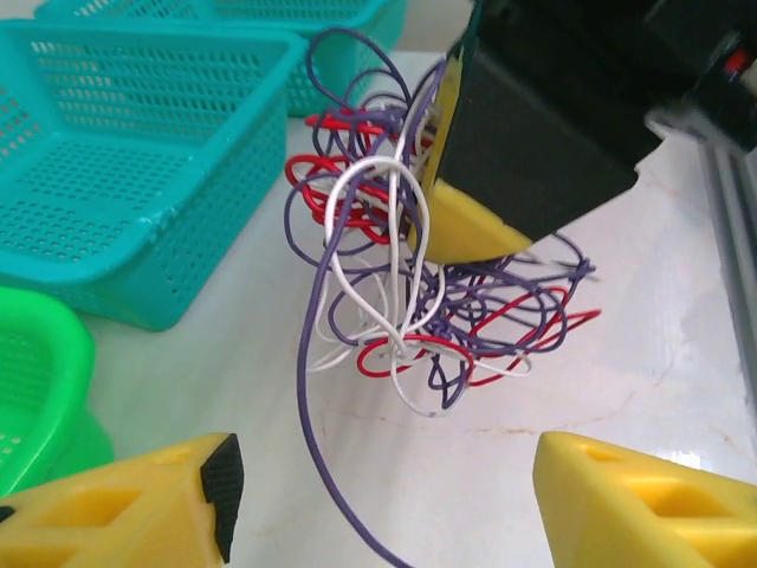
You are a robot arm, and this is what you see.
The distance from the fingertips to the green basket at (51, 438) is 15.3 centimeters.
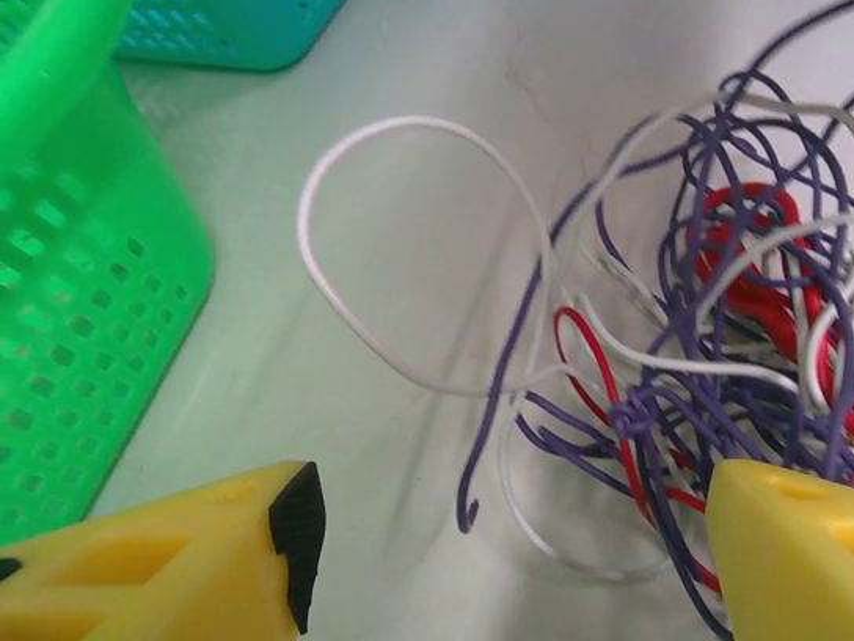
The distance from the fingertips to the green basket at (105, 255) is 10.8 centimeters.
